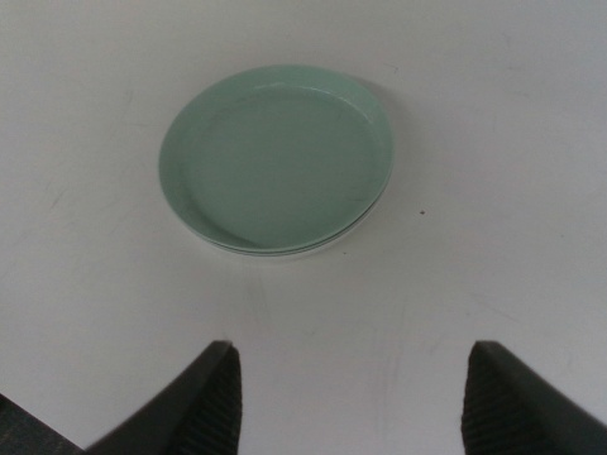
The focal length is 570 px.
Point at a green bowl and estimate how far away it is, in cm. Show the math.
Location: (278, 154)
Endpoints: (159, 160), (392, 160)
Size in the image = 392 - 159 = 233 px
Physical size ≈ 18.5 cm
Depth = focal length · physical size / size in the image = 570 · 18.5 / 233 = 45.3 cm
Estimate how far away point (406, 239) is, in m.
0.42
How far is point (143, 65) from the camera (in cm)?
55.6
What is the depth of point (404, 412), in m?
0.36
